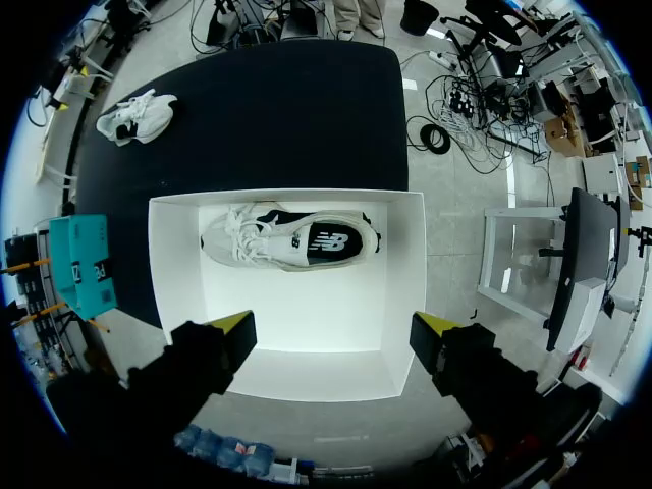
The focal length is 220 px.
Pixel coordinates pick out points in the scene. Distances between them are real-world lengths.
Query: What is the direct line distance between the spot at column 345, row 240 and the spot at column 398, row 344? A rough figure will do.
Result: 7 in
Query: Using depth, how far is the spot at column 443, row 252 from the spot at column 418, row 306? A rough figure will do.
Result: 42 in
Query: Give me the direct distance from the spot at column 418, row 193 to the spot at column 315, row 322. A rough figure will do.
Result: 11 in
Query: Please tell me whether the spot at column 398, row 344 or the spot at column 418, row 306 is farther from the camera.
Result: the spot at column 398, row 344
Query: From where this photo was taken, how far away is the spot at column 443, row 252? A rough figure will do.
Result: 46 in
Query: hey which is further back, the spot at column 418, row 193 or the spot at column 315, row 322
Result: the spot at column 315, row 322
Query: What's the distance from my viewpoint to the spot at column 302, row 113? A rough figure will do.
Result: 14 in
